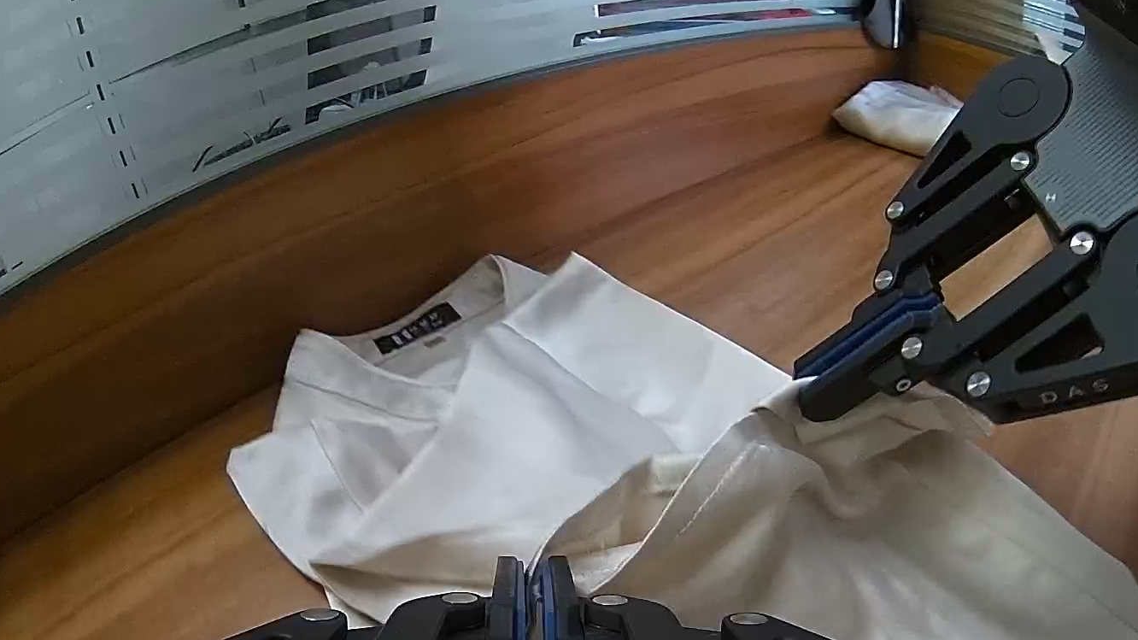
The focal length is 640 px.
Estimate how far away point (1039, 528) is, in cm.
21.6
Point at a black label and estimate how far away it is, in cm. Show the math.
Position in the image: (442, 315)
Endpoints: (377, 346), (455, 309)
Span in pixels = sqrt((455 - 377)**2 + (346 - 309)**2) = 86 px
Physical span ~ 5.4 cm
Distance = focal length * physical span / span in pixels = 640 * 5.4 / 86 = 40.2 cm
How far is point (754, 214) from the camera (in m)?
0.485
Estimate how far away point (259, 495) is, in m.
0.278
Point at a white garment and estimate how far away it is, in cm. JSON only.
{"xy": [403, 469], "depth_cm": 28.9}
